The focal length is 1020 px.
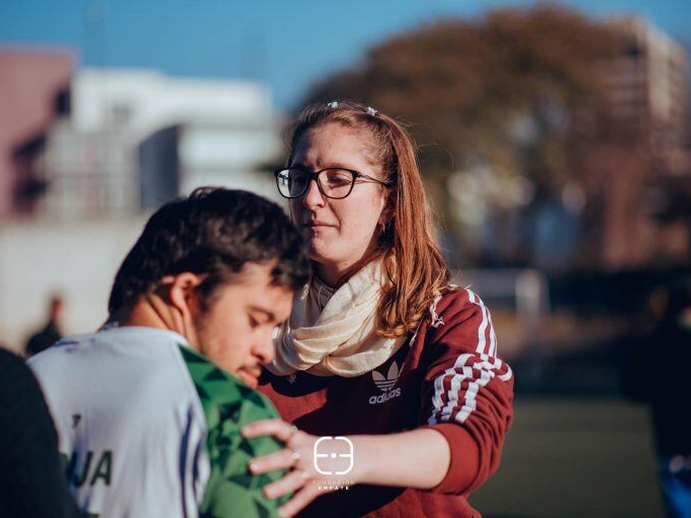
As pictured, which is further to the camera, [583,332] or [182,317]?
[583,332]

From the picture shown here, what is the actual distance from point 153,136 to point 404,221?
11.6m

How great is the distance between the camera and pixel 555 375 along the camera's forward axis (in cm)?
2343

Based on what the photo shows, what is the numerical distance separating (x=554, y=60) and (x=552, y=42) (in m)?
0.65

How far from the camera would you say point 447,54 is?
38046mm

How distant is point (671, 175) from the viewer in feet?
126

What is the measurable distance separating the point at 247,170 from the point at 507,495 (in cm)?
2032

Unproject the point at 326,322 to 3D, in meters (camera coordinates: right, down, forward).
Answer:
(-0.05, 0.15, 2.45)

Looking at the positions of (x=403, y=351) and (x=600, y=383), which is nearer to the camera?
(x=403, y=351)

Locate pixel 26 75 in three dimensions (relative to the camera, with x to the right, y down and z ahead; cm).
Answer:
(-774, -446, 2468)

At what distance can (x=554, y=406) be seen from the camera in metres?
18.8

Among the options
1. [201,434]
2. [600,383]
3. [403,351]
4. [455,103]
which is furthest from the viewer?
[455,103]

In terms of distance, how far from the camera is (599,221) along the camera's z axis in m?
43.1

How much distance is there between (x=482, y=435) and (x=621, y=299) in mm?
26732

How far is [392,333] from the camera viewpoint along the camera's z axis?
2.40m

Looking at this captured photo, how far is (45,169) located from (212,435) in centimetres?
2657

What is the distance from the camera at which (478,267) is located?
4031 cm

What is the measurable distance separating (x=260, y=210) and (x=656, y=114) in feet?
138

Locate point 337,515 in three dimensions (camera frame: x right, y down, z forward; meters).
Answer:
(-0.02, 0.58, 2.30)

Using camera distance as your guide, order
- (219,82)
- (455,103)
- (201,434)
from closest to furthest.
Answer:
(201,434) < (455,103) < (219,82)

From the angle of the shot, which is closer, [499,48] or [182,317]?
[182,317]

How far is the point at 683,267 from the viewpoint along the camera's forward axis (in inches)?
1247

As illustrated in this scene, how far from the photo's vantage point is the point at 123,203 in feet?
76.1
